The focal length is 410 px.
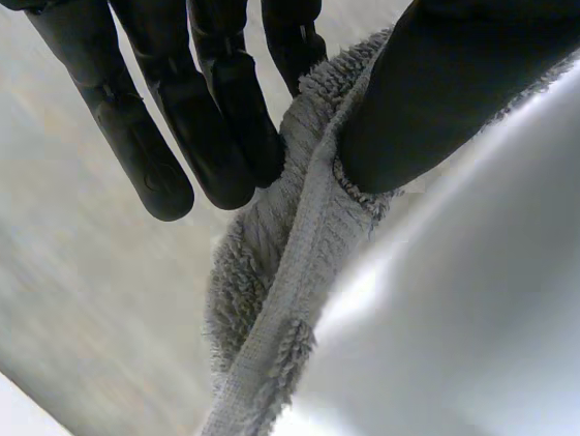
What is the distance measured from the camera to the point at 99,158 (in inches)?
20.81

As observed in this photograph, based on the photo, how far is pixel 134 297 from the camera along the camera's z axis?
1.772 ft

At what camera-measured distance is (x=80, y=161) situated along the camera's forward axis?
523 millimetres

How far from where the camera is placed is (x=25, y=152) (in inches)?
20.04

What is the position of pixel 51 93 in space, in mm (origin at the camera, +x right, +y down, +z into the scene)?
(-312, -162, 515)

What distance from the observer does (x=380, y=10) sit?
0.611m

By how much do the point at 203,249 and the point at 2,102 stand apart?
0.319 m

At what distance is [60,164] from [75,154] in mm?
23

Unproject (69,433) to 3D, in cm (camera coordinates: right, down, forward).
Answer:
(-28.4, 27.7, 51.3)

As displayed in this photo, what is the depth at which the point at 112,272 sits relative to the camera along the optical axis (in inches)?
21.01

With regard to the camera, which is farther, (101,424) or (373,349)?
(101,424)

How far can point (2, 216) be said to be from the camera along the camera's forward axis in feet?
1.656

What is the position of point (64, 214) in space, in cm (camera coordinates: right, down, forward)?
(-29.6, -0.4, 52.0)

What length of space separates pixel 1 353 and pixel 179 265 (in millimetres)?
248

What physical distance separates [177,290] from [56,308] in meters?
0.156

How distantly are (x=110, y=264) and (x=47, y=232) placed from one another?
9.0 centimetres

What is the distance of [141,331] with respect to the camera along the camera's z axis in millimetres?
542

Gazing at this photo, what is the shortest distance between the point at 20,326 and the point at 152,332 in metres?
0.166

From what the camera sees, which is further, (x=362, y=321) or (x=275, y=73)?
(x=275, y=73)

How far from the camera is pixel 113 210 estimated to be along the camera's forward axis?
0.533m

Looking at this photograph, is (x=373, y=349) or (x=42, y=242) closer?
(x=373, y=349)
